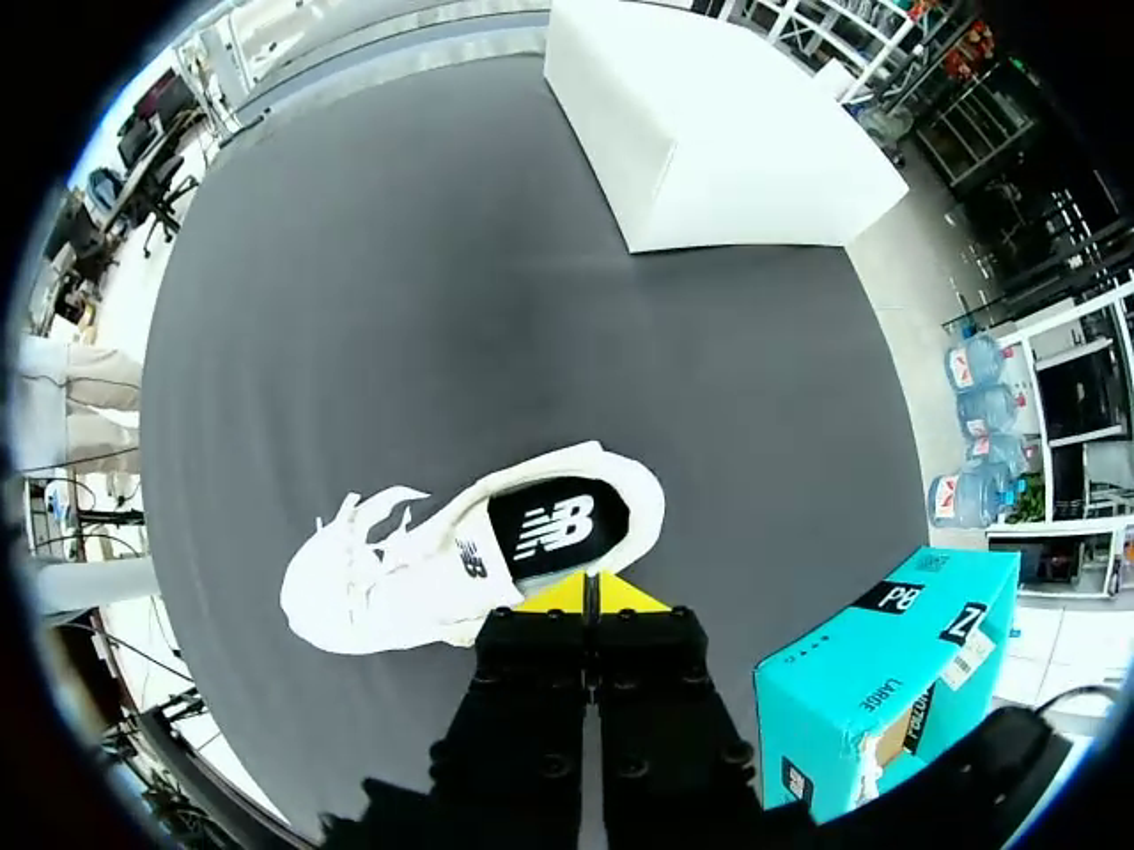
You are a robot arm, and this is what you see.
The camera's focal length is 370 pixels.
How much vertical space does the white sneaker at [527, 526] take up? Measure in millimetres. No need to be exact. It's 100mm tall.
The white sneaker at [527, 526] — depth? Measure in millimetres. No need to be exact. It's about 232mm away.
